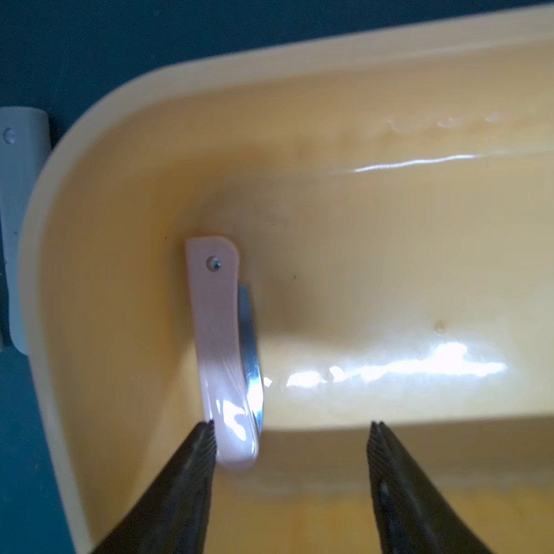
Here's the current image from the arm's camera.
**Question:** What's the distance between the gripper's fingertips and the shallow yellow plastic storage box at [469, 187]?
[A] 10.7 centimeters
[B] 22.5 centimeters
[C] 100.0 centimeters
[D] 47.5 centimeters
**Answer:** A

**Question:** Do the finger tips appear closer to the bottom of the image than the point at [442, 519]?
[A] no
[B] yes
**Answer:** A

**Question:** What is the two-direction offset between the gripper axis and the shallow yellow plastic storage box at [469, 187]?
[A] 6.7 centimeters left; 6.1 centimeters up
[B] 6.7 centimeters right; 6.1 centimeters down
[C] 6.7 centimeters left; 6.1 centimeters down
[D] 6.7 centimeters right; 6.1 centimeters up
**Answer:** D

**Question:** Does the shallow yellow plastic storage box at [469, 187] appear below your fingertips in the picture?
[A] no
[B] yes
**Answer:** A

